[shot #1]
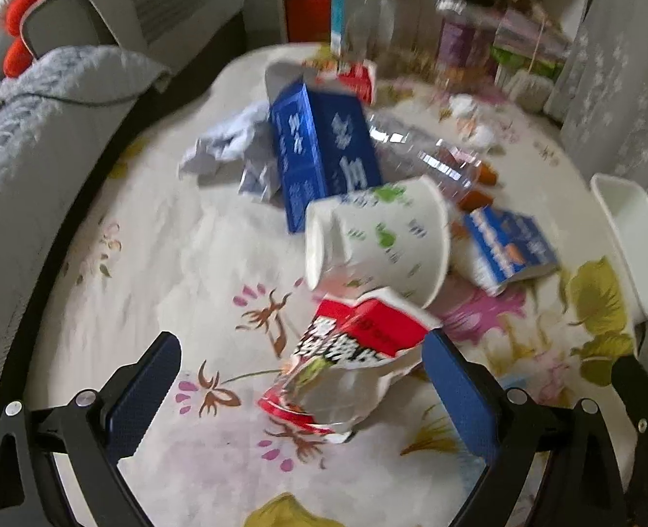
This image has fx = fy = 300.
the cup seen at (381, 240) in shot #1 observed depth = 16 cm
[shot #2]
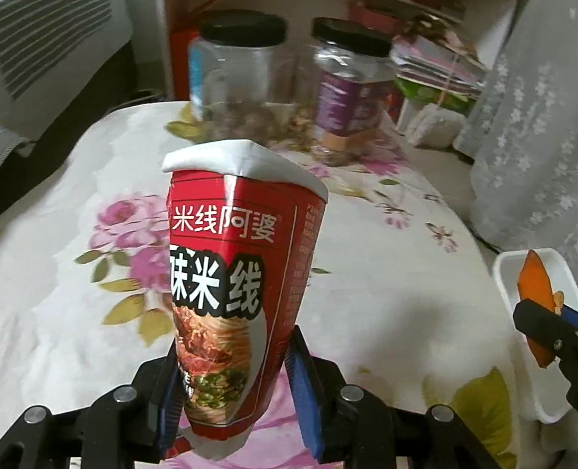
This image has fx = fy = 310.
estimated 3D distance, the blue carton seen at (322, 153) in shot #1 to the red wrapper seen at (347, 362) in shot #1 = 14 cm
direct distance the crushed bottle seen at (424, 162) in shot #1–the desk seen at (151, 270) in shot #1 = 25 cm
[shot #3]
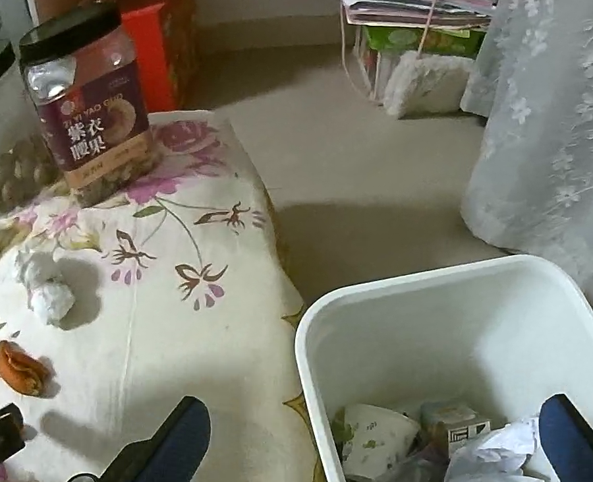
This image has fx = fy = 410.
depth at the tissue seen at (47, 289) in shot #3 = 26 cm
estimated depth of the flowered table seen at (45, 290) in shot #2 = 22 cm
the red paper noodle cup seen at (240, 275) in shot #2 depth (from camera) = 8 cm
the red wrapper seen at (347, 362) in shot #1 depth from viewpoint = 14 cm
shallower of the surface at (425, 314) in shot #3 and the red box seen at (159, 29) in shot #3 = The surface at (425, 314) in shot #3
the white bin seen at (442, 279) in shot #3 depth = 28 cm
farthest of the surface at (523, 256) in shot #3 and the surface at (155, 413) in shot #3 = The surface at (523, 256) in shot #3
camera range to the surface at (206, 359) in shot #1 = 19 cm
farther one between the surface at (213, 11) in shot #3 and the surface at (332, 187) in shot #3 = The surface at (213, 11) in shot #3
